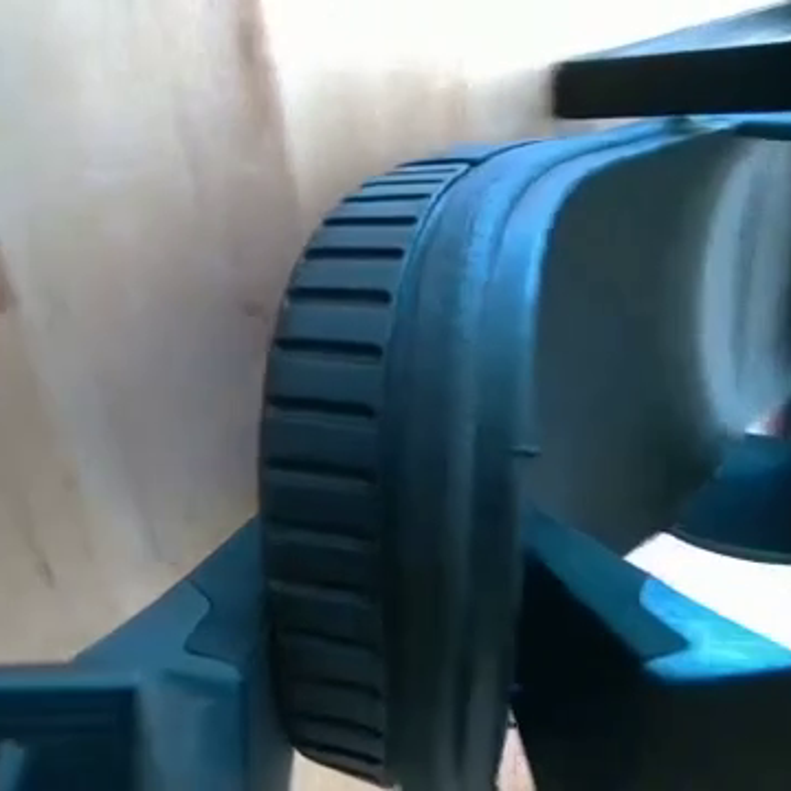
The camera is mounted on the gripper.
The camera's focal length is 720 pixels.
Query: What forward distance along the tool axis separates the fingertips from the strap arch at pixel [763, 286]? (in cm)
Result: 10.6 centimeters.
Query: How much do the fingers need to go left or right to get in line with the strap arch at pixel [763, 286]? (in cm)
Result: Right: 11.1 centimeters.
